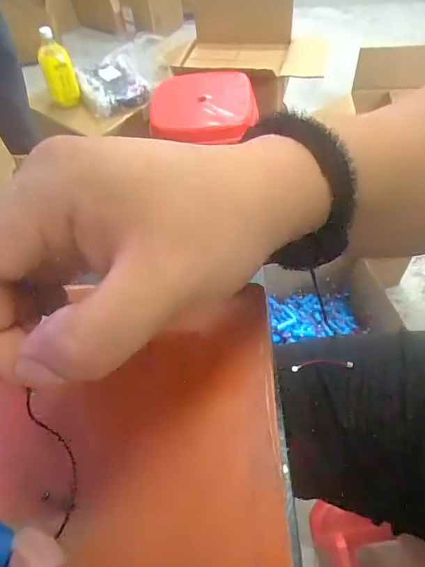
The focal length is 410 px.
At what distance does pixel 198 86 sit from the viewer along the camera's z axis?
1.108 metres

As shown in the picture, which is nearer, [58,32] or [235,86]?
[235,86]

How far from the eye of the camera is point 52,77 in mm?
1089

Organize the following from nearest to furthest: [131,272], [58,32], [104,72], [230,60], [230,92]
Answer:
[131,272] < [230,92] < [104,72] < [230,60] < [58,32]

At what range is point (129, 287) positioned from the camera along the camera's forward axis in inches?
4.58

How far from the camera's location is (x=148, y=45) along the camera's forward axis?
1.216 m

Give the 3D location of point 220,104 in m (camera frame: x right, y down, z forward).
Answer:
(0.021, -0.475, 1.088)

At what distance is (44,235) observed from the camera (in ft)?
0.390

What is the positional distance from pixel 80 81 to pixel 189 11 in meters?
1.199

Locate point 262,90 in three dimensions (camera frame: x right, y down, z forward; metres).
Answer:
(0.148, -0.571, 1.217)

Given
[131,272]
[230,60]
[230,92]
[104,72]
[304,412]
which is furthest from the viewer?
[230,60]

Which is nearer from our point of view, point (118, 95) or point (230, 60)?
point (118, 95)

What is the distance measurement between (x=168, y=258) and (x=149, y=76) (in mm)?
1356

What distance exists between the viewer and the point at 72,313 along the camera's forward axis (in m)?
0.115

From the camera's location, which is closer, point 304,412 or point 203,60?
point 304,412

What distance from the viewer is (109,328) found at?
0.375 feet

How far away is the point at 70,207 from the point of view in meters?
0.118

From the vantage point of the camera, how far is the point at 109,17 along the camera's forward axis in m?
2.243

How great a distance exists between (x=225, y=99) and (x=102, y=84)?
37.6 cm

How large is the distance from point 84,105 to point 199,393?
1.163 m

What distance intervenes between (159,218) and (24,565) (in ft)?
0.367

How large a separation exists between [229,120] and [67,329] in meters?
1.003

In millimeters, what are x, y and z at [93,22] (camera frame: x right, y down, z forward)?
(-654, -1429, 2248)
